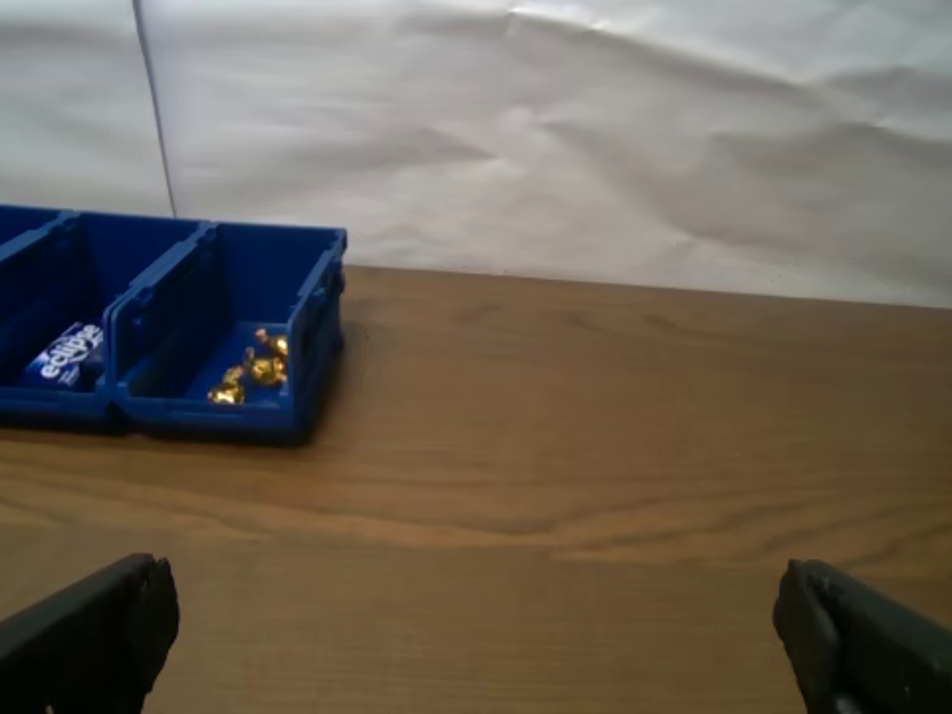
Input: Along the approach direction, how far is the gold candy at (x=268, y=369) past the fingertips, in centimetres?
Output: approximately 30.0 cm
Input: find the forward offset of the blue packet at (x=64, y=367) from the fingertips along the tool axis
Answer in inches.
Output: approximately 10.3 in
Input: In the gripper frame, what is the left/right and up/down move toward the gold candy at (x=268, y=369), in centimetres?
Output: 14.7 cm left, 13.3 cm down
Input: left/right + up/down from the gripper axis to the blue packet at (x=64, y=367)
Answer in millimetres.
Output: 256 mm left, 112 mm down
